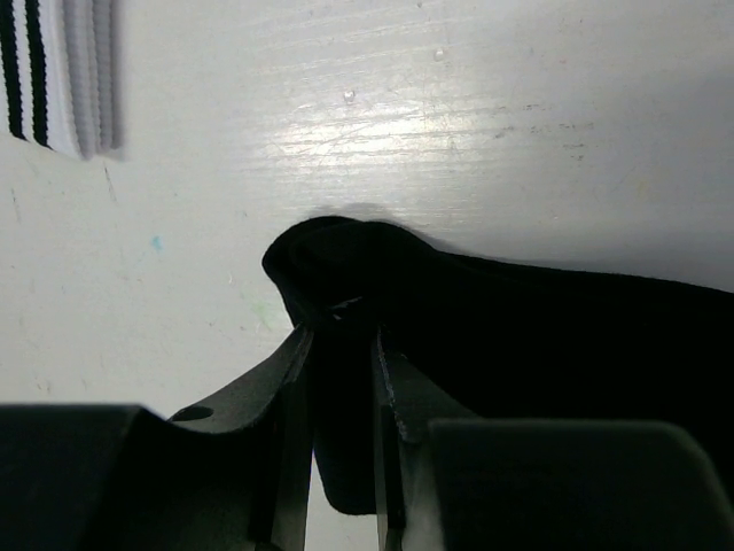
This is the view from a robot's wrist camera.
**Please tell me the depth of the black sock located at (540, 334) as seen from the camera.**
Approximately 5.6 in

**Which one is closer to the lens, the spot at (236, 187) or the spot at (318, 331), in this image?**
The spot at (318, 331)

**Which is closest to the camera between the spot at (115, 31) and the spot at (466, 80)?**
The spot at (466, 80)

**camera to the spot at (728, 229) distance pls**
Approximately 4.8 in

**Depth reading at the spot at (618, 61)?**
Approximately 4.7 in

